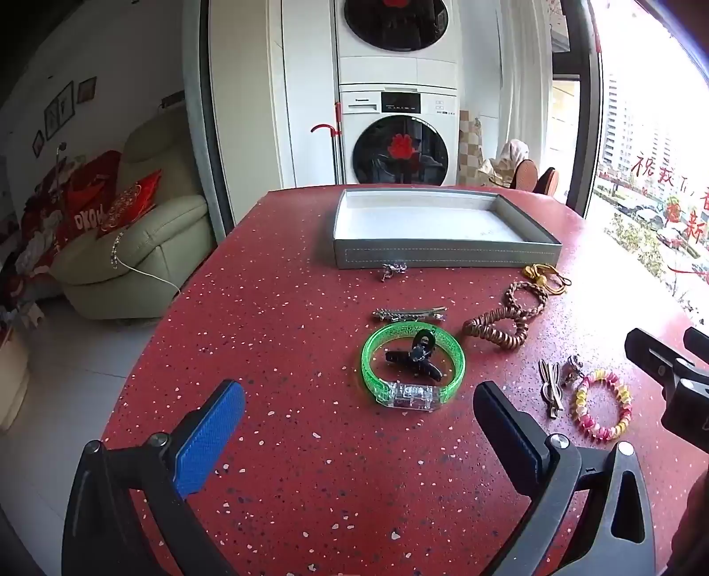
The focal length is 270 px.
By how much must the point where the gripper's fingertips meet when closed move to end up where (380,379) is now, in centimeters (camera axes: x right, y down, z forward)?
(1.5, 1.5, 4.1)

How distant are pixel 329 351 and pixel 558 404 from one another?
181 millimetres

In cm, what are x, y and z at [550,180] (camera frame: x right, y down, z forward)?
(81.2, -51.9, 85.5)

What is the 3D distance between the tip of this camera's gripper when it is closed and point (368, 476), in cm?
6.5

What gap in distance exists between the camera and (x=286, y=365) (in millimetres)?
203

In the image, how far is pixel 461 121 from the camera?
115.7cm

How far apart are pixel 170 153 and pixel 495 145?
183.7 centimetres

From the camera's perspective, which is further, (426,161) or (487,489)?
(426,161)

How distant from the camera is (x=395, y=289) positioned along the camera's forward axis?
0.892 ft

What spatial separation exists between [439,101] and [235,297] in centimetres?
137.0

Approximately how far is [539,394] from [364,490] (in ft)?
0.47

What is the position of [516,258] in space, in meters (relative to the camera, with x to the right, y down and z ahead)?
(0.191, -0.054, 0.287)

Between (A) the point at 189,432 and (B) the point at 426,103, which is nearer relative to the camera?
(A) the point at 189,432

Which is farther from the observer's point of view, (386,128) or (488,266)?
(386,128)

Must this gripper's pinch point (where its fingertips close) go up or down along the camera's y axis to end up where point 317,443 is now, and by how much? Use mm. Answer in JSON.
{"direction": "down", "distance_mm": 52}

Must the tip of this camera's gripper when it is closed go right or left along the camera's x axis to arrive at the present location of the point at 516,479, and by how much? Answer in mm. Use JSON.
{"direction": "right", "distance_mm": 52}

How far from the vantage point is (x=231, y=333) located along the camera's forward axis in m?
0.23

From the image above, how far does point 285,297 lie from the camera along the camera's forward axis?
0.891ft

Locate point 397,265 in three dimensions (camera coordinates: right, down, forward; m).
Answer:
(0.043, -0.041, 0.291)

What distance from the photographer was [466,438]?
14.8 cm

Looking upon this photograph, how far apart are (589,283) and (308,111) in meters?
1.36

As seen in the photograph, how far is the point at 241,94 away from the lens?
78.1cm

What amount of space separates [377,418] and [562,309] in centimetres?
23.0

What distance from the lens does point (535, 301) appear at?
0.809 ft

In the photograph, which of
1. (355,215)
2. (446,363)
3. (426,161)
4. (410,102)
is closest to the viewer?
(446,363)

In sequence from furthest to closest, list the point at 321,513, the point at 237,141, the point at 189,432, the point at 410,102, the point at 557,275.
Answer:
the point at 410,102 > the point at 237,141 > the point at 557,275 > the point at 321,513 > the point at 189,432

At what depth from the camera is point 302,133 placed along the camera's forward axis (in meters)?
1.17
